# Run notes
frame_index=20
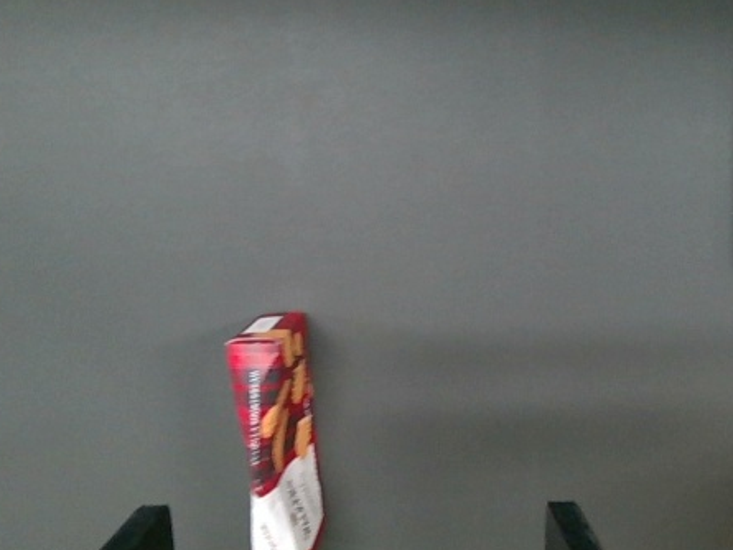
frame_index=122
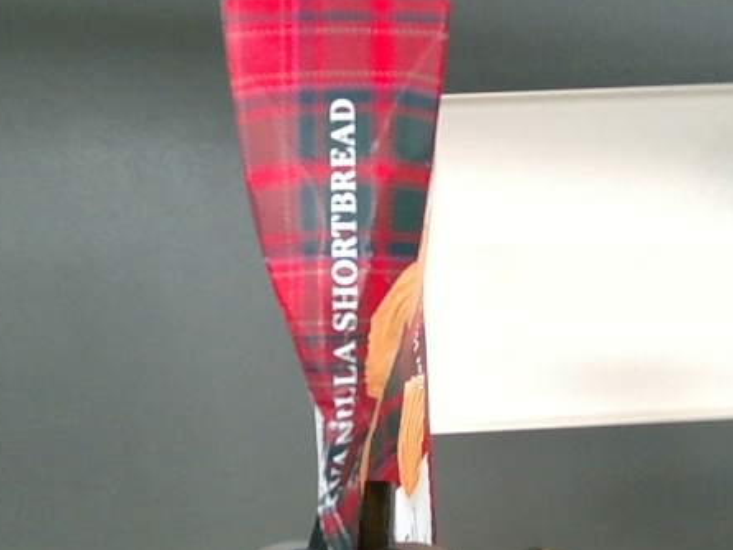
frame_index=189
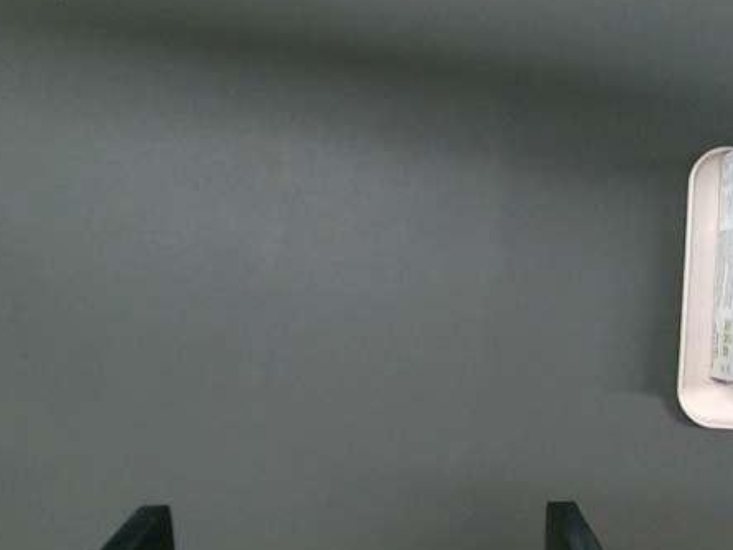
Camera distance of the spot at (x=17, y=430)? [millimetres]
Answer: 634 mm
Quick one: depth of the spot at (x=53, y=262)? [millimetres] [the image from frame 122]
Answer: 523 mm
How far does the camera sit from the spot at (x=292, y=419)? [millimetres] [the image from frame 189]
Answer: 616 mm
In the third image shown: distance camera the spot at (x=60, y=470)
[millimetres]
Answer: 629 mm
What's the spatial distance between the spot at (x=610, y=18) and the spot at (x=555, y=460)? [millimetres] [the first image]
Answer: 396 mm
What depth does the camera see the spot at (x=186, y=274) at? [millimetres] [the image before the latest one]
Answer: 519 mm
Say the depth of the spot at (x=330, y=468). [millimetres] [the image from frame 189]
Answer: 611 mm
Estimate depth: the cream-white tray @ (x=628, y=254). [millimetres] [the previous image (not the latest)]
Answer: 502 mm
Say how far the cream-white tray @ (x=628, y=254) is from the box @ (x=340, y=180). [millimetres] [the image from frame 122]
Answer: 445 mm
